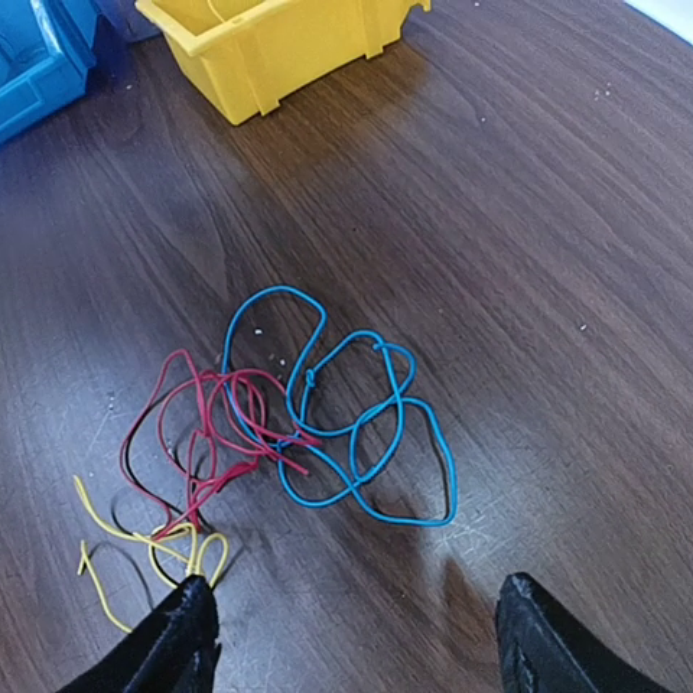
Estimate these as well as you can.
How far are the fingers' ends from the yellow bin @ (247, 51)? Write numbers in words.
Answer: twenty-nine centimetres
